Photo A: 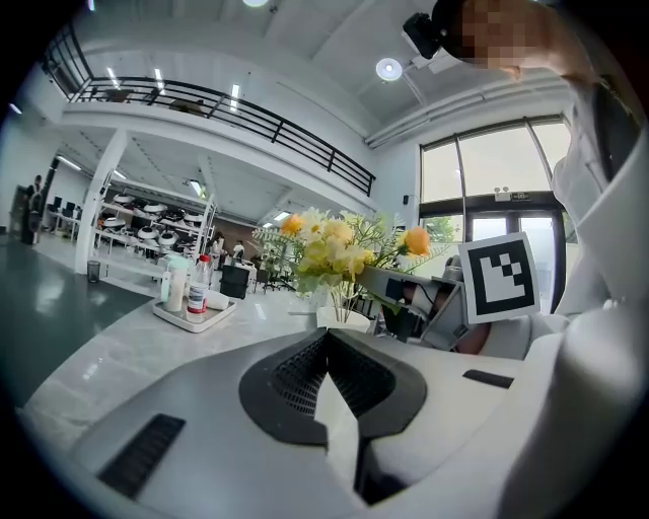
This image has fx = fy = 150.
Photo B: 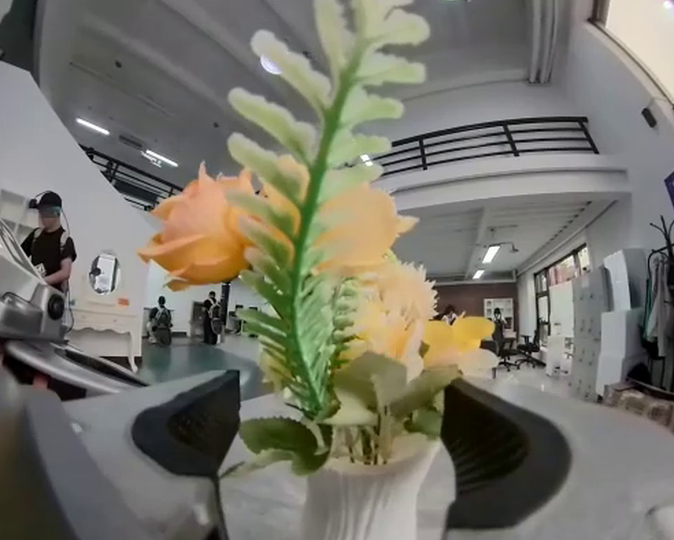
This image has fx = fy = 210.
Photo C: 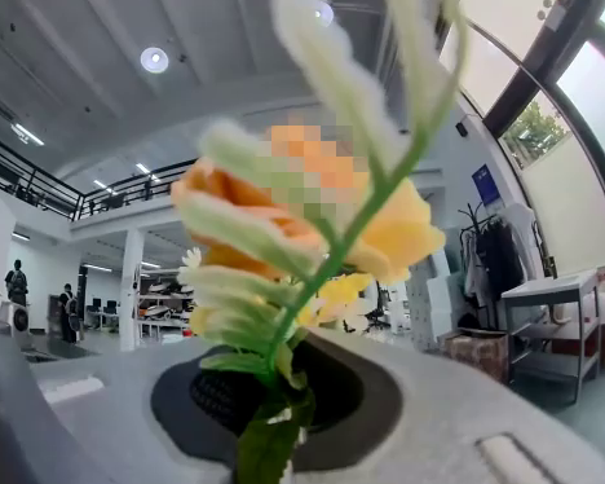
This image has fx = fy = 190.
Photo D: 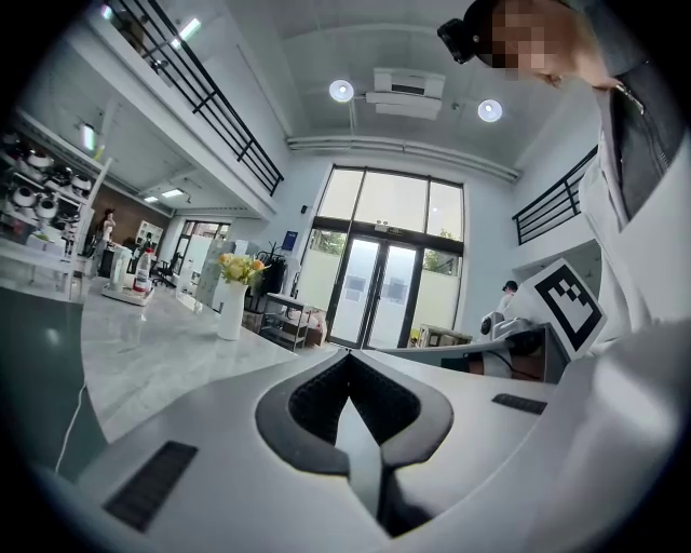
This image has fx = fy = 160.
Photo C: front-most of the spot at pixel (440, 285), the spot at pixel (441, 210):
the spot at pixel (440, 285)
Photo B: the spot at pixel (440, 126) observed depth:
4.06 metres
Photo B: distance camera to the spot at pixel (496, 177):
3.01 metres
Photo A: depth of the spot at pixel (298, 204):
6.06 metres
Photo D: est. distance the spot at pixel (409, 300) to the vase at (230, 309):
4.71 metres
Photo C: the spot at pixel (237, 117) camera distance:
5.43 metres
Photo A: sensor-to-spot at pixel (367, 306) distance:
4.03 metres
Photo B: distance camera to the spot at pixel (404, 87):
4.51 metres
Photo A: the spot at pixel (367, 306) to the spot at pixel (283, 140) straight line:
5.28 metres
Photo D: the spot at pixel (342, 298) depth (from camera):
5.07 metres
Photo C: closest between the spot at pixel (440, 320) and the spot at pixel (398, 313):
the spot at pixel (440, 320)
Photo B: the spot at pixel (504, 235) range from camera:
4.95 metres
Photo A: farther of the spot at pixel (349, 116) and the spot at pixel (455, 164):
the spot at pixel (349, 116)
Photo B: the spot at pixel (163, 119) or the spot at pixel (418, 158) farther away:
the spot at pixel (163, 119)
